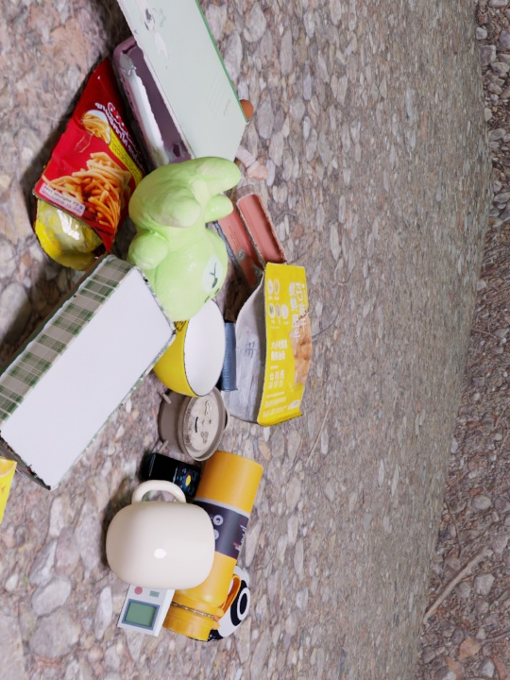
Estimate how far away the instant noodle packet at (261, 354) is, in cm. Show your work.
Edge pixels: (285, 263), (259, 424)
Real span parallel to the image plane ≈ 23.3 cm
Span in pixels = sqrt((285 - 259)^2 + (424 - 263)^2) = 163 px
Focal length ≈ 870 px
Distance from the camera = focal length * real span / span in pixels = 870 * 23.3 / 163 = 124.4 cm
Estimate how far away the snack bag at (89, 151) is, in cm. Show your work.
Edge pixels: (108, 58), (73, 269)
Real span parallel to the image plane ≈ 21.6 cm
Span in pixels = sqrt((108 - 73)^2 + (269 - 58)^2) = 214 px
Distance from the camera = focal length * real span / span in pixels = 870 * 21.6 / 214 = 87.8 cm
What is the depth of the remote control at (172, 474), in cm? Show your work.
Edge pixels: (139, 467), (197, 486)
Real span parallel to the image plane ≈ 7.6 cm
Span in pixels = sqrt((197 - 139)^2 + (486 - 467)^2) = 61 px
Distance from the camera = focal length * real span / span in pixels = 870 * 7.6 / 61 = 108.4 cm
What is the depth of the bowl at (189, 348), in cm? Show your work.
Edge pixels: (214, 302), (169, 389)
Real span parallel to the image plane ≈ 11.7 cm
Span in pixels = sqrt((214 - 169)^2 + (389 - 302)^2) = 98 px
Distance from the camera = focal length * real span / span in pixels = 870 * 11.7 / 98 = 103.9 cm
